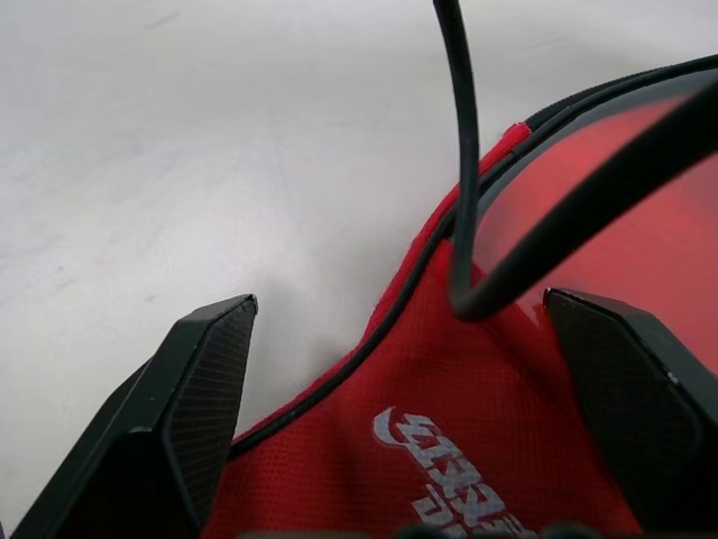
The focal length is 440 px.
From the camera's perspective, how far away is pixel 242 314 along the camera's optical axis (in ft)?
0.295

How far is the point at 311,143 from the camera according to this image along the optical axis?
0.154 metres

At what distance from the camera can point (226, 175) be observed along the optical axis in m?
0.148

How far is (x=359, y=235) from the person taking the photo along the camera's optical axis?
130 mm

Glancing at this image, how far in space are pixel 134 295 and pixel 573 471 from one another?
0.116 m

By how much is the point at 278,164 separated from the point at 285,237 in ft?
0.101

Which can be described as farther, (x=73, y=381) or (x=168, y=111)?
(x=168, y=111)

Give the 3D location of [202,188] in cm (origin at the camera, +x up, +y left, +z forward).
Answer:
(2.7, 5.0, 14.5)

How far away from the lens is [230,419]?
0.080 metres

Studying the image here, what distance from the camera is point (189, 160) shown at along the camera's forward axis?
153mm

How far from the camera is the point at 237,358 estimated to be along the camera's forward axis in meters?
0.085

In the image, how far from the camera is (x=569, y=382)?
0.296ft

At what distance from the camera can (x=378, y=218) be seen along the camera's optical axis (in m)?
0.133

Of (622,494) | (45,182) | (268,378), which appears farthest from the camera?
(45,182)

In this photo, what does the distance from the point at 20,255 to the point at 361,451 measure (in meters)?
0.121

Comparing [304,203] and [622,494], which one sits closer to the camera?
[622,494]

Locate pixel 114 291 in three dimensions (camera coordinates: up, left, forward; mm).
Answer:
(-6, 68, 126)

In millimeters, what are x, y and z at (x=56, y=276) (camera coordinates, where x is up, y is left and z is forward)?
(-2, 88, 130)

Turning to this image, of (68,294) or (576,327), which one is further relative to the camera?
(68,294)

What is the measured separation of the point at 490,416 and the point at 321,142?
0.105 meters

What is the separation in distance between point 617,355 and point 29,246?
6.26 inches

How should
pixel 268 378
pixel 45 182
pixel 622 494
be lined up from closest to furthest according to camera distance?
1. pixel 622 494
2. pixel 268 378
3. pixel 45 182
